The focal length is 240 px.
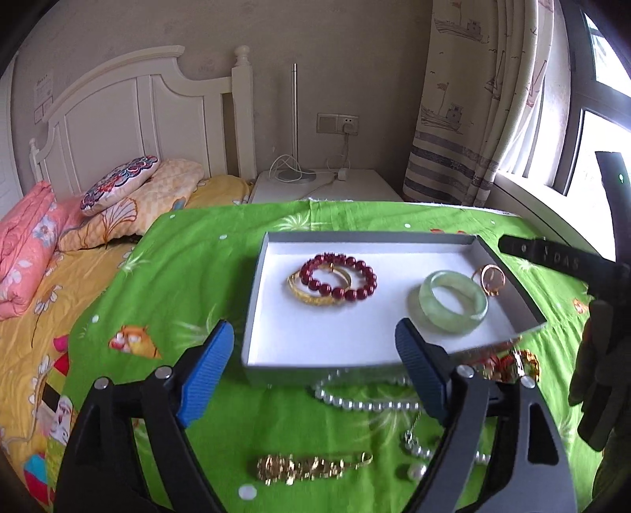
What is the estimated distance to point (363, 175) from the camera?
96.1 centimetres

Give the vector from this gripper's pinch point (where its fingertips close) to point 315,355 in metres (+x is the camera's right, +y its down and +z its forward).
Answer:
(0.001, 0.043, 0.055)

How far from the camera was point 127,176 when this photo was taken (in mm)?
617

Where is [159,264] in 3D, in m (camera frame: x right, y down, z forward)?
(-0.202, 0.007, 0.272)

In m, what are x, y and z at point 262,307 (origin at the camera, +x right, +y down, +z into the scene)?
(-0.048, 0.044, 0.219)

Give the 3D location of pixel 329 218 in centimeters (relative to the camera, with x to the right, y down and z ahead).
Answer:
(2.3, -6.3, 36.5)

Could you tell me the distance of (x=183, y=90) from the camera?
703mm

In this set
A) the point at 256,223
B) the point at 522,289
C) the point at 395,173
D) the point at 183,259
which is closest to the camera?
the point at 522,289

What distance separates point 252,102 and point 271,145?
0.688ft

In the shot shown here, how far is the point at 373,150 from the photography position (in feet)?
3.257

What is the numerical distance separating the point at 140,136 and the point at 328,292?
112.7 centimetres

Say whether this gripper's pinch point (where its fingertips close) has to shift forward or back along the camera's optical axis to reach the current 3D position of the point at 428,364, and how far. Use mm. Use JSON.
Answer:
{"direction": "back", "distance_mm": 56}

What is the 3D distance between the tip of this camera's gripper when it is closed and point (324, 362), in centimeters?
6.9

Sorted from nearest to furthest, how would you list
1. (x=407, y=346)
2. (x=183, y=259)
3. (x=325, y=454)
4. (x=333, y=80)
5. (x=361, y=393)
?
(x=407, y=346), (x=325, y=454), (x=361, y=393), (x=183, y=259), (x=333, y=80)

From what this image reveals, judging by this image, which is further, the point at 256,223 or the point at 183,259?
the point at 256,223

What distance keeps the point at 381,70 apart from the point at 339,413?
44.05 inches

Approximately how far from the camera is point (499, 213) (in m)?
0.436

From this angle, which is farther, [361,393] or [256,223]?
[256,223]

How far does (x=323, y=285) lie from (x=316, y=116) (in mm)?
909

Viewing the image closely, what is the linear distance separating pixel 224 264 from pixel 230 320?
0.280 feet

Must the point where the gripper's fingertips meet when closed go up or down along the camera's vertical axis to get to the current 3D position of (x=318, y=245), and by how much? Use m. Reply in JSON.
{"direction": "up", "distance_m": 0.052}

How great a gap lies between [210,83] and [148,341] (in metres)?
0.963

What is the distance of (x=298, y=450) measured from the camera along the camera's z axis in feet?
0.417

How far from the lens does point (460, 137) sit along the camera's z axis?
2.072ft

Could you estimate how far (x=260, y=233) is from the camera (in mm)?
325

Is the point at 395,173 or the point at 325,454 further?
the point at 395,173

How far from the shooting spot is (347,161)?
3.304 ft
